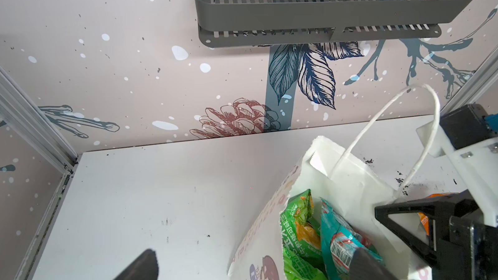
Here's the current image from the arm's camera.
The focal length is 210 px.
### What is the depth gap between the gripper fingertips and the green packet @ (x=301, y=234), along the approach direction only? Roughly is fine.
7 inches

### Is the green packet @ (x=301, y=234) leftwards compared to the claw? Answer yes or no.
no

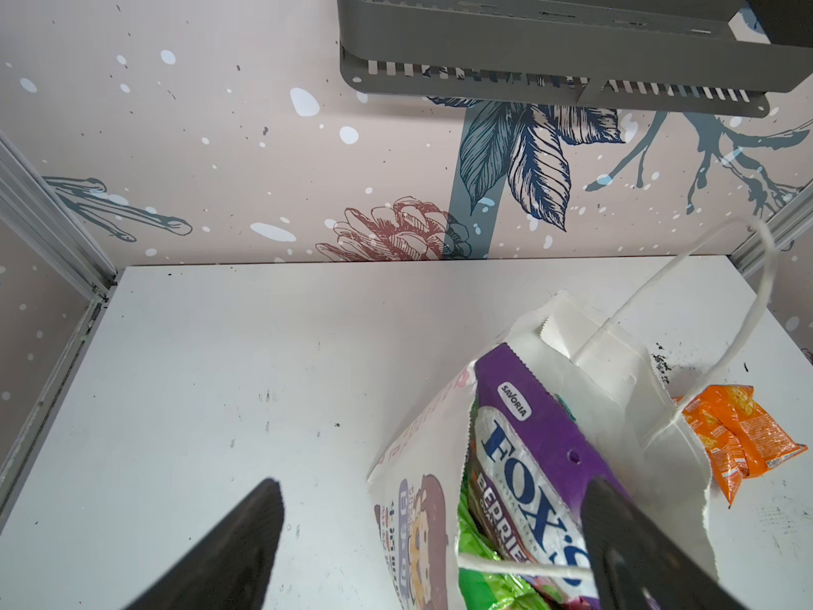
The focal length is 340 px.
### What is the depth gap between the gripper fingertips and the purple packet, along the approach direction only? Roughly is fine.
2 inches

### Is the purple packet leftwards compared to the claw? Answer yes or no.
no

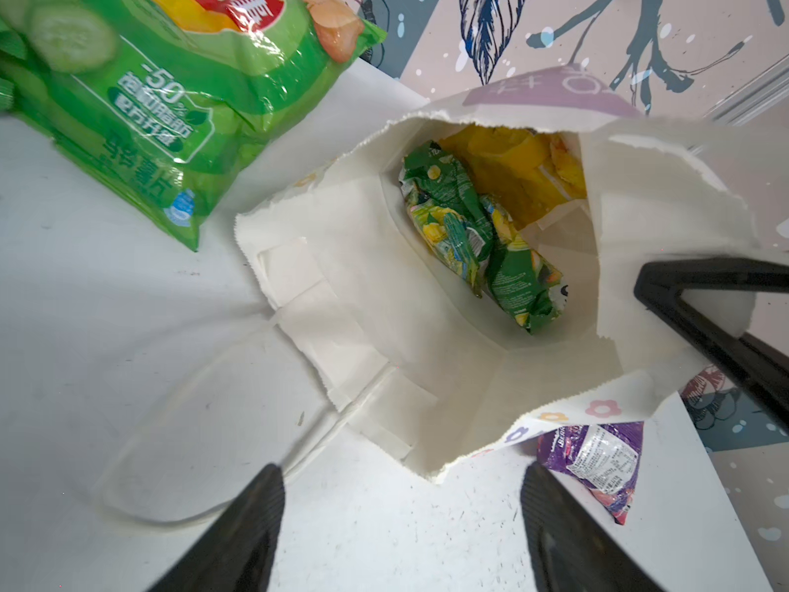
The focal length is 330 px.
### What is the depth gap between the gripper fingertips and the green packet @ (x=467, y=229), along the approach direction only? Roughly is fine.
8 inches

### Is the green packet @ (x=467, y=229) leftwards compared to the claw? Answer yes or no.
no

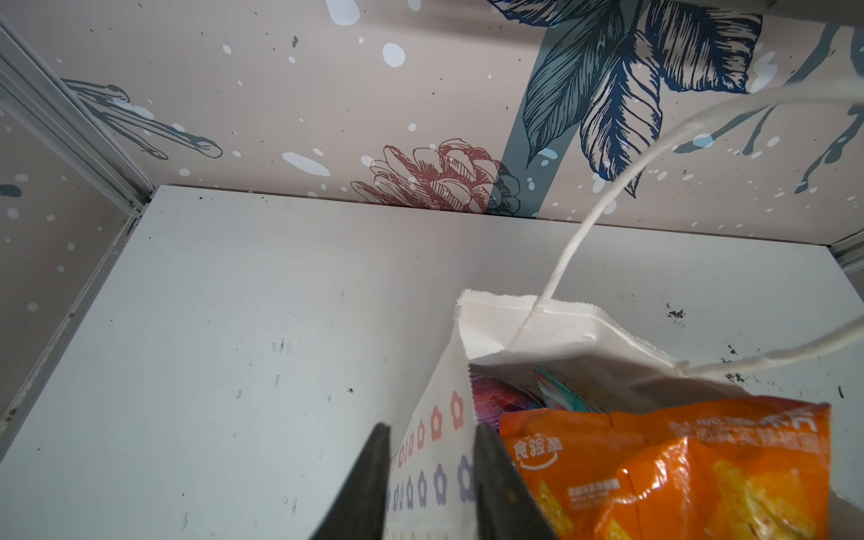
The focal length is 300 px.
### Is the orange packet leftwards compared to the claw? Answer yes or no.
no

